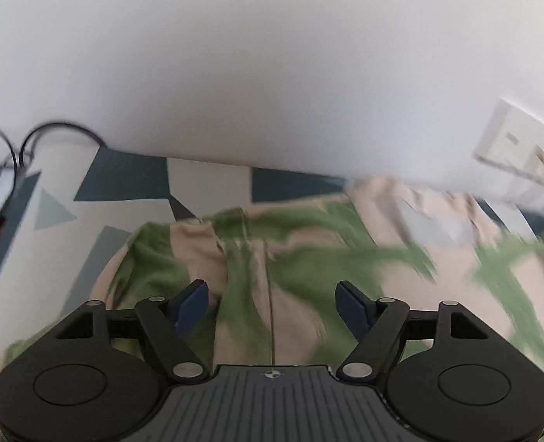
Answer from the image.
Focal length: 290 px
**For the green-and-cream garment at x=308, y=270 and the white table at x=207, y=179, which is farther from the camera?**
Out of the green-and-cream garment at x=308, y=270 and the white table at x=207, y=179, the one further from the camera is the white table.

**Tell me the distance from the viewpoint to the spot at pixel x=199, y=348. A rough figure will do.**
The distance from the camera to the spot at pixel x=199, y=348 comes out to 17 cm.

**Which is the more distant of the spot at pixel x=137, y=59 and the spot at pixel x=134, y=16?**
Of the spot at pixel x=137, y=59 and the spot at pixel x=134, y=16, the one with the larger depth is the spot at pixel x=137, y=59.

**From where this photo was taken, how far away is the spot at pixel x=137, y=192? A rough figure will do.**
The image puts the spot at pixel x=137, y=192 at a depth of 27 cm.

**Is the spot at pixel x=271, y=284 farther from the camera than the spot at pixel x=248, y=135, or is it the other way around?**
Ranking the spot at pixel x=271, y=284 and the spot at pixel x=248, y=135 by depth, the farther comes out as the spot at pixel x=248, y=135.

**What's the depth of the spot at pixel x=509, y=264 in this frame? A rough figure will do.**
The camera is separated from the spot at pixel x=509, y=264 by 25 cm.

